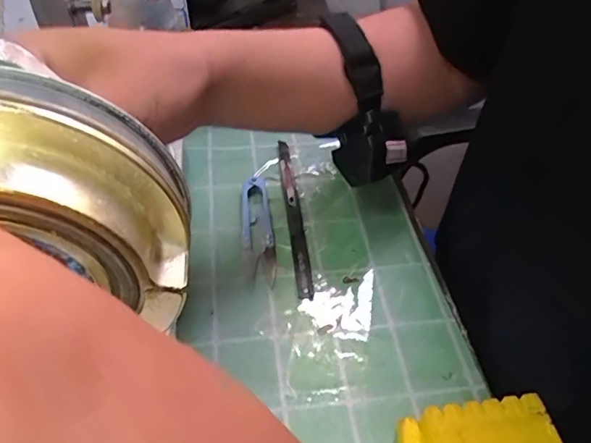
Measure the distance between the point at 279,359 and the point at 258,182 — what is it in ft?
0.504

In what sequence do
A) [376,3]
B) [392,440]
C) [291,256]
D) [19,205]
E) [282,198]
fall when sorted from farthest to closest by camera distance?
[376,3], [282,198], [291,256], [392,440], [19,205]

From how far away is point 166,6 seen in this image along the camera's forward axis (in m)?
0.432

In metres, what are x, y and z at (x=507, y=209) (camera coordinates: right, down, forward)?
(0.140, -0.008, 0.334)

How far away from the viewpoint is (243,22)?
1.931ft

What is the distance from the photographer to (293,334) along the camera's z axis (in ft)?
1.085

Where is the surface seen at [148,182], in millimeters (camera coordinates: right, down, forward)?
(-50, -13, 172)

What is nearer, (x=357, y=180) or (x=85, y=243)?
(x=85, y=243)

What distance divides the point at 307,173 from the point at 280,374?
187 mm

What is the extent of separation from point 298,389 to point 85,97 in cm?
21.1

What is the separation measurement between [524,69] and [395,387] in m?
0.219

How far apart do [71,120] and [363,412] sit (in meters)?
0.229

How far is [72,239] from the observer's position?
0.524 ft

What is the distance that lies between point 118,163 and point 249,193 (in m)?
0.247

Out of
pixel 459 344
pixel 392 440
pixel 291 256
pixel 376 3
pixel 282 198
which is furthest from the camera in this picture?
pixel 376 3

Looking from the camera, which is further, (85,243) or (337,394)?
(337,394)

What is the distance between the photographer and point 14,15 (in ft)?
1.691

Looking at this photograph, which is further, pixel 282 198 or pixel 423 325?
pixel 282 198

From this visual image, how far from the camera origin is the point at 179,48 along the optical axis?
0.257 m

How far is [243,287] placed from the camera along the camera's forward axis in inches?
13.90

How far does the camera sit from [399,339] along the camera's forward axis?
33.0 cm

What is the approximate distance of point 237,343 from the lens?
0.323 metres

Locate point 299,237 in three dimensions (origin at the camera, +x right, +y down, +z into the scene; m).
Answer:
(0.003, 0.012, 0.379)
